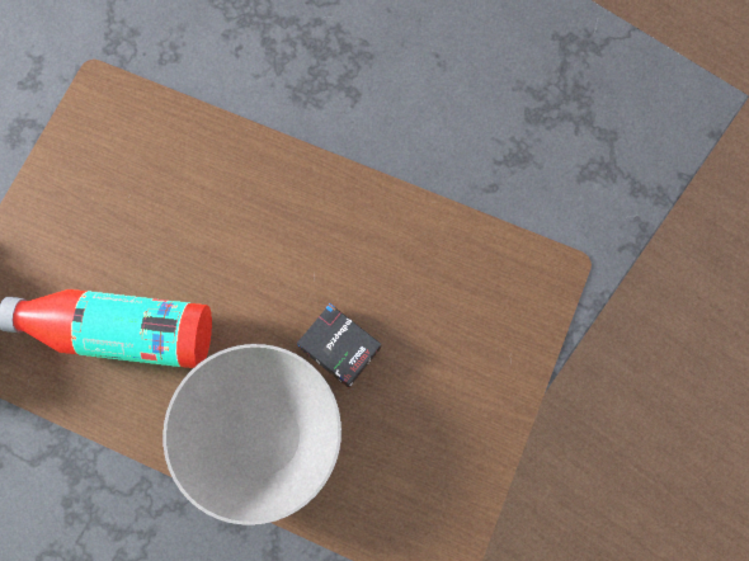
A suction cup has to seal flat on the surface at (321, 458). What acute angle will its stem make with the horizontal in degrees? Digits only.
34
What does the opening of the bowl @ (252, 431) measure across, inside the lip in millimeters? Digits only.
136
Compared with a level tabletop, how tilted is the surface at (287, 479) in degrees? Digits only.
43
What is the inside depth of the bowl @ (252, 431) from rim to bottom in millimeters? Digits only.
51
